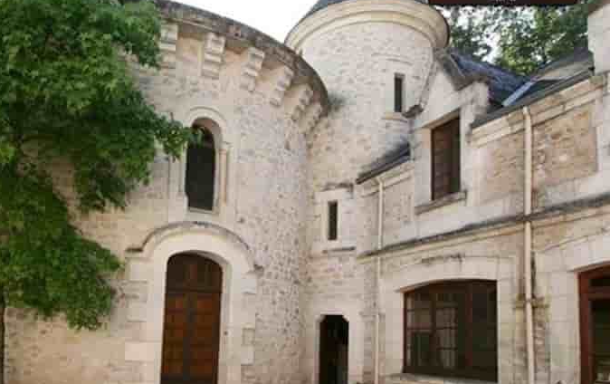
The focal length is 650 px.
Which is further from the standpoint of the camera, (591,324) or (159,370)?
(159,370)

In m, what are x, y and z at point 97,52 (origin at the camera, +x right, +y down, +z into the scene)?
(-2.38, -1.60, 7.50)

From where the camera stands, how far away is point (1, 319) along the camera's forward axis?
321 inches

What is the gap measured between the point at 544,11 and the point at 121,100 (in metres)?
12.0

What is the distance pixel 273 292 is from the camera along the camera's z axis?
35.9 feet

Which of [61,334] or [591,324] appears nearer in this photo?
[591,324]

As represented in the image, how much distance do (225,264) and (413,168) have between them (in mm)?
3298

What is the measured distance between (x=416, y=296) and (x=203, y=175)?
385 cm

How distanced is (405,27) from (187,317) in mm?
7109

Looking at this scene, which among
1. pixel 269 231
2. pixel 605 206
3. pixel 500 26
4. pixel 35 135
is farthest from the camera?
pixel 500 26

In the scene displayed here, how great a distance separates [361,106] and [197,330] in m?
5.31

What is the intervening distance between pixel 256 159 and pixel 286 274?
83.1 inches

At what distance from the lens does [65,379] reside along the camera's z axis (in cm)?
882

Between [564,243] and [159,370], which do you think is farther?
[159,370]

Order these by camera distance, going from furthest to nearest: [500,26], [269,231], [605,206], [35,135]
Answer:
[500,26], [269,231], [35,135], [605,206]

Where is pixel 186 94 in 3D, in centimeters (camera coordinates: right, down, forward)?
(-183, -151, 1014)

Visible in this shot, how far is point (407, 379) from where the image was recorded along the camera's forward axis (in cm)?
966

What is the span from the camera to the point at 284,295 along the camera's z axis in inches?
445

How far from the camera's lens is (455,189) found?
943 centimetres

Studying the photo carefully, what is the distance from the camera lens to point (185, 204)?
9846 millimetres

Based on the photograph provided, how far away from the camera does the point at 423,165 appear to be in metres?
10.1

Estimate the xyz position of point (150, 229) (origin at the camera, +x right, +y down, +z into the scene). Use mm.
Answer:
(-2256, 549, 9572)

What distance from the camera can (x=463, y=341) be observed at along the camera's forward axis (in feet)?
29.0
